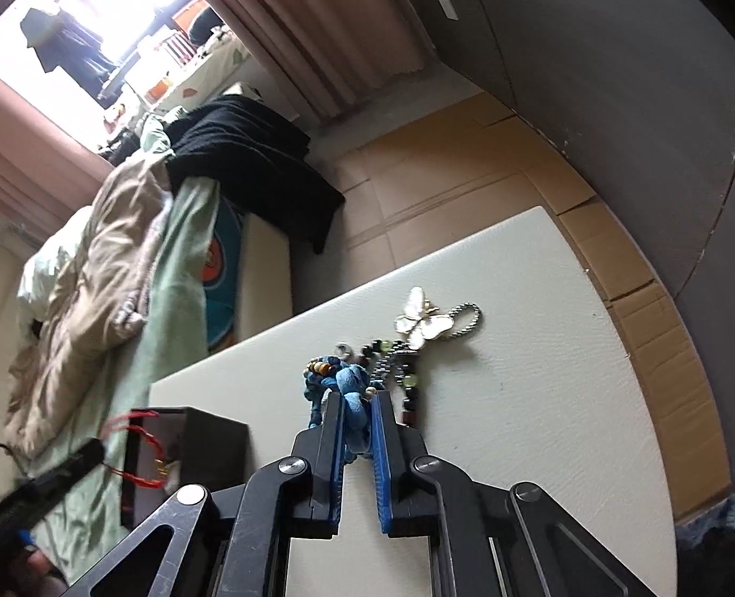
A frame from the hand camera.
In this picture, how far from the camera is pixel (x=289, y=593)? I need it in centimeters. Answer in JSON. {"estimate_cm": 14.7}
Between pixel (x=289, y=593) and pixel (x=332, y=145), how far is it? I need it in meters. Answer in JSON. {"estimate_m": 1.442}
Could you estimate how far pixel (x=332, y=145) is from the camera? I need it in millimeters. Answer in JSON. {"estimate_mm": 1302}
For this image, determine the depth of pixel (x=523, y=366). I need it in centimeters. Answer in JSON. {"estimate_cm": 15.8}
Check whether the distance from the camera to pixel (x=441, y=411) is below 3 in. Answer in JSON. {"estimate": false}
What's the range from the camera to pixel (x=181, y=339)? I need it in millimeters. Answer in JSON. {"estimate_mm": 425}
